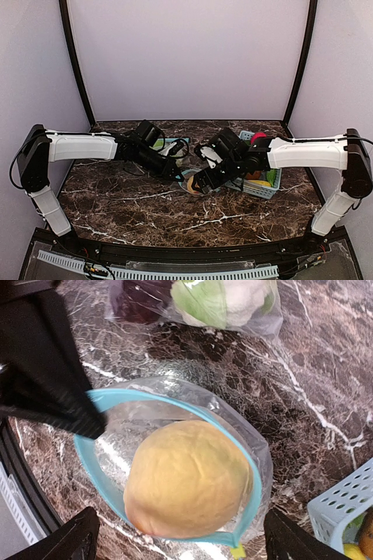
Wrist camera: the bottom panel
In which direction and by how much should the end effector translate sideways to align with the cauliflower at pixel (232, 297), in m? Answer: The arm's lateral step to align the jaws with the cauliflower at pixel (232, 297) is 0.042 m right.
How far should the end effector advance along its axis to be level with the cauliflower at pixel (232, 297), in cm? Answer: Counting only the direction the gripper points, the cauliflower at pixel (232, 297) is ahead of the jaw tips by 10.9 cm.
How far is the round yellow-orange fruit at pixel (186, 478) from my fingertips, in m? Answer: The distance separating the round yellow-orange fruit at pixel (186, 478) from the fingertips is 0.025 m.
